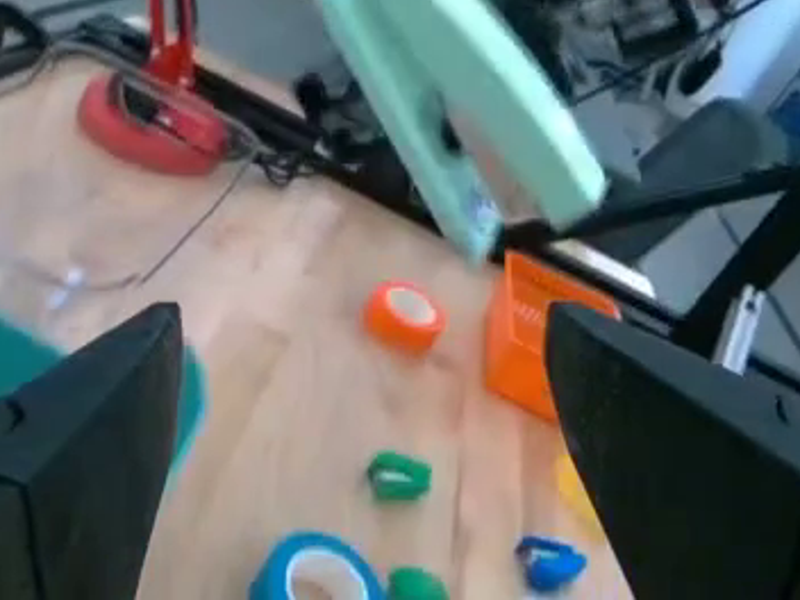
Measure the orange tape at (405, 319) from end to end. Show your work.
True size: about 5.9 cm
Edges: (369, 299), (438, 333)
Apparent size = sqrt((438 - 369)^2 + (333 - 299)^2) = 77 px
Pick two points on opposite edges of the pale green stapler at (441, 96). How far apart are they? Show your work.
True size: about 5.2 cm
Edges: (385, 128), (524, 50)
Apparent size = sqrt((524 - 385)^2 + (128 - 50)^2) = 159 px
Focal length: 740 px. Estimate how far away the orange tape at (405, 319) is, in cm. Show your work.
Depth = focal length * true size / apparent size = 740 * 5.9 / 77 = 56.7 cm
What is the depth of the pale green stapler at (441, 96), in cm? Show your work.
Depth = focal length * true size / apparent size = 740 * 5.2 / 159 = 24.2 cm
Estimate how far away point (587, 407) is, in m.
0.09
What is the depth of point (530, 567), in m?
0.43
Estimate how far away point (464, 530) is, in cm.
44.2
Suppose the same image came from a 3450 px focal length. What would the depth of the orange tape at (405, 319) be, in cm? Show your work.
Depth = focal length * true size / apparent size = 3450 * 5.9 / 77 = 264.4 cm
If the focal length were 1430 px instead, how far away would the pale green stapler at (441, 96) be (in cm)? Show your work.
Depth = focal length * true size / apparent size = 1430 * 5.2 / 159 = 46.8 cm
